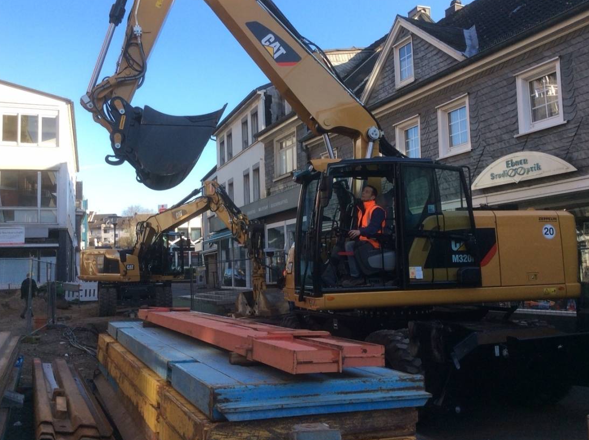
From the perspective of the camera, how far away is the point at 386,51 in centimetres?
1668

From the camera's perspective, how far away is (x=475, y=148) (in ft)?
44.1

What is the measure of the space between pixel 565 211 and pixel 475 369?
2.36m

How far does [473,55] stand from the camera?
43.0 ft

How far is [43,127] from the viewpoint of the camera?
30.5m

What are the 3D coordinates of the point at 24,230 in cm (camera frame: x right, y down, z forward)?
(-1320, 53, 2912)

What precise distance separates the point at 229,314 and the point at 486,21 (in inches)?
379

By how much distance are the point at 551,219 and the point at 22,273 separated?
26.1 m

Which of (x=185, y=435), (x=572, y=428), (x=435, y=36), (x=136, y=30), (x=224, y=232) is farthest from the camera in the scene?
(x=224, y=232)

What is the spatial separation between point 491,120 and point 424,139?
2371 millimetres

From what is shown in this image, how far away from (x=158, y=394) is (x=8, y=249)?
2815cm

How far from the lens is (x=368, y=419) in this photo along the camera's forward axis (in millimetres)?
3202

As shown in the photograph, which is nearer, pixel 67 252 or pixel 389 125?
pixel 389 125

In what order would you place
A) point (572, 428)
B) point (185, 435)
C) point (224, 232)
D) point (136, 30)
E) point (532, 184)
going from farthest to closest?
point (224, 232)
point (532, 184)
point (136, 30)
point (572, 428)
point (185, 435)

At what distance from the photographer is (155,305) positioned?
17862 mm

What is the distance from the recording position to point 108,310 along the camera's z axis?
17.6 meters

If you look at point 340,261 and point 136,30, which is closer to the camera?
point 340,261

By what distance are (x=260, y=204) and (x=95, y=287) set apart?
795 centimetres

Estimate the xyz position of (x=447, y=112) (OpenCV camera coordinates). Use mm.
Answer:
(3740, -2620, 14474)

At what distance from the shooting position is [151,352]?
4.47m

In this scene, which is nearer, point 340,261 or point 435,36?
point 340,261

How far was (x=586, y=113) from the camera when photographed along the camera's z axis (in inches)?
425

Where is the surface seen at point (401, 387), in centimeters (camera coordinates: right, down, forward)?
(59, 92, 328)
